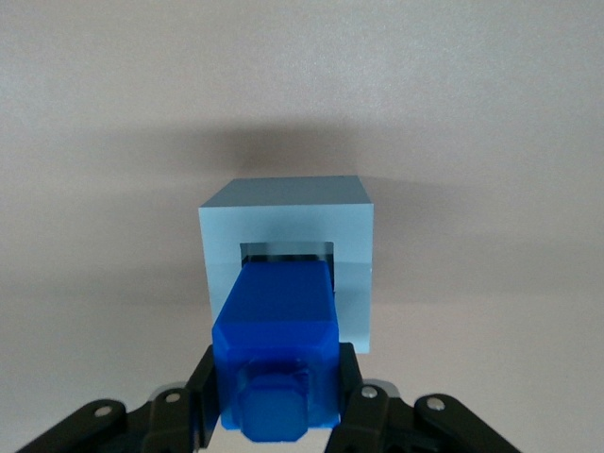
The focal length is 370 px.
The distance from the camera to the spot at pixel column 43, row 111 is 25 cm.
The z-distance from the camera to the spot at pixel column 227, row 377 is 13 cm.
distance from the spot at pixel column 321, row 92 to the spot at pixel column 447, row 127 is roughly 9 cm
Of the spot at pixel column 447, row 127 and the spot at pixel column 448, row 363, the one farther from the camera is the spot at pixel column 448, row 363.
The camera is separated from the spot at pixel column 275, row 58 by 24 cm.
The camera sees the spot at pixel column 129, row 224 at a depth of 27 cm.
The camera is separated from the spot at pixel column 321, row 92 by 24 cm.
